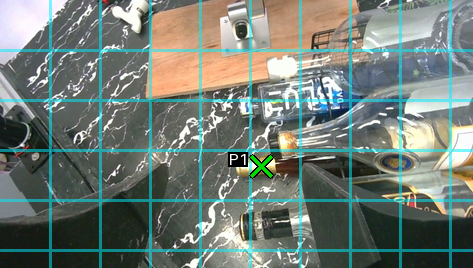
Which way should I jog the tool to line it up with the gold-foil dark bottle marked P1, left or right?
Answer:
right
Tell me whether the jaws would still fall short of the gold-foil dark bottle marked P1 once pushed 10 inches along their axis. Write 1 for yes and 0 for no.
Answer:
0
